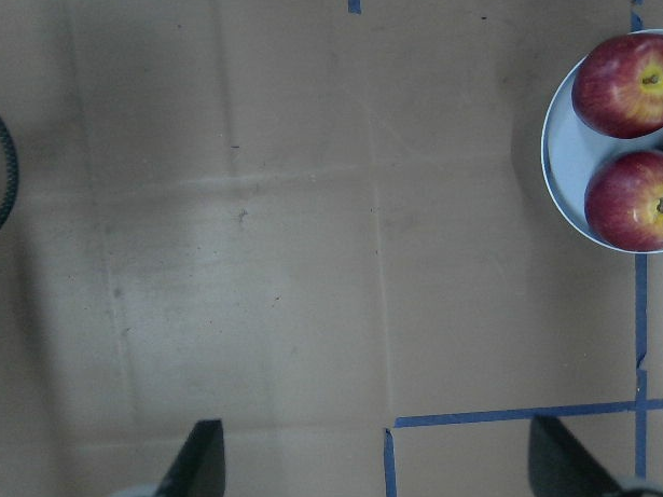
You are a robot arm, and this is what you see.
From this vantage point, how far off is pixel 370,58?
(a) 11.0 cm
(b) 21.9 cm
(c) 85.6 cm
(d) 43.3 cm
(d) 43.3 cm

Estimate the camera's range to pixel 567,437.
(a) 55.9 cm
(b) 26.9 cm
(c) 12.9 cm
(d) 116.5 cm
(c) 12.9 cm

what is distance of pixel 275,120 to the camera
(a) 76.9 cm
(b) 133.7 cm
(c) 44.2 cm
(c) 44.2 cm

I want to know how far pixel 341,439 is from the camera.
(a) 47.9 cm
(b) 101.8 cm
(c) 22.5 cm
(a) 47.9 cm

